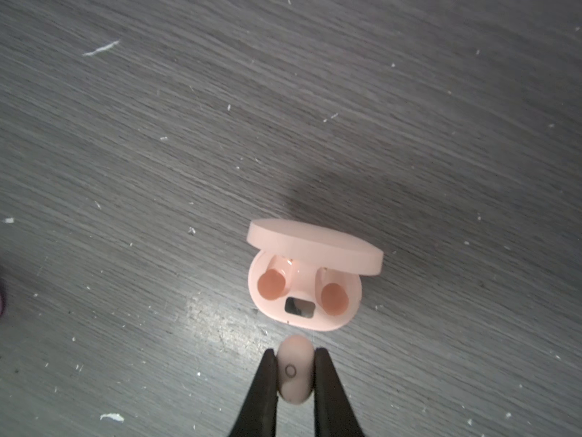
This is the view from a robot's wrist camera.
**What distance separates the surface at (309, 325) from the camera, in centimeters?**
13 cm or so.

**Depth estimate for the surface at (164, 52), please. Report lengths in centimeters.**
The camera is 15 cm from the surface at (164, 52).

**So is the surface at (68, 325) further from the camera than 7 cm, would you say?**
Yes

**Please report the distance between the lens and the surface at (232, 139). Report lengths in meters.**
0.14 m or so.

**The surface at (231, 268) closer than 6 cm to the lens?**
No

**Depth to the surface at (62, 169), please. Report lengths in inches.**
I'd say 6 in.

